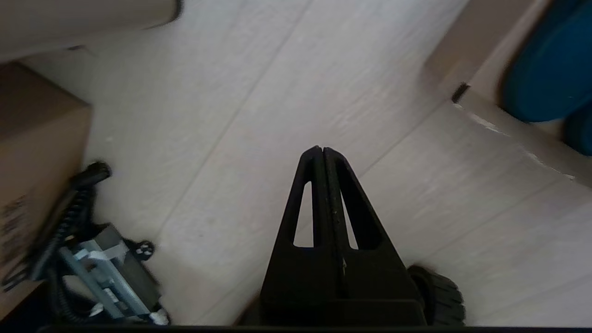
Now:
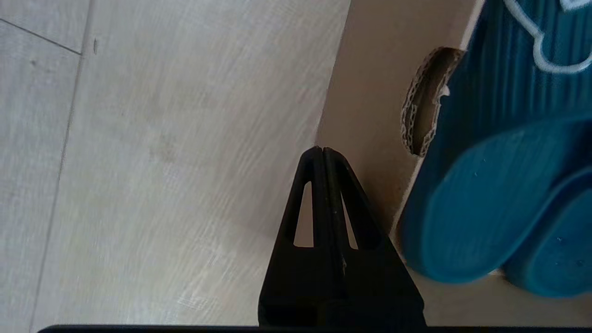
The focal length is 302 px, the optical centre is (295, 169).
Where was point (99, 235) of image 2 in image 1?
[329, 70]
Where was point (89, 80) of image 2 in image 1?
out of view
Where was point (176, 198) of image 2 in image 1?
[389, 57]
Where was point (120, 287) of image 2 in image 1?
[320, 111]
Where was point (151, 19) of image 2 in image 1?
out of view
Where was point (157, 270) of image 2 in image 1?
[348, 105]
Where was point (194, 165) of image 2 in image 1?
[412, 37]
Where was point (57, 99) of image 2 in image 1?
out of view
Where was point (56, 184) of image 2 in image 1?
[326, 28]
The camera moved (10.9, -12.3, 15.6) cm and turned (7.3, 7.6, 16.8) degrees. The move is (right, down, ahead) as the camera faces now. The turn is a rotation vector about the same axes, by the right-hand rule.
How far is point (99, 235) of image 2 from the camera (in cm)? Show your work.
In image 1: (329, 70)
Lens distortion: small
With the camera's turn undone = (329, 70) rotated by (-7.3, -7.6, -16.8) degrees = (265, 111)
Disparity in x = 265 − 99 = 166 px
Pixels from centre = 265 − 295 = -30 px
Depth = (focal length × move right − pixels from centre × move ahead) / disparity = (302 × 10.9 − (-30) × 15.6) / 166 = (3291.8 − (-468)) / 166 = 3759.8 / 166 = 22.6 cm
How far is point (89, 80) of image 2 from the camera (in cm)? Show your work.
In image 1: out of view, so can't triangulate
Depth by eye ≈ 17.5 cm
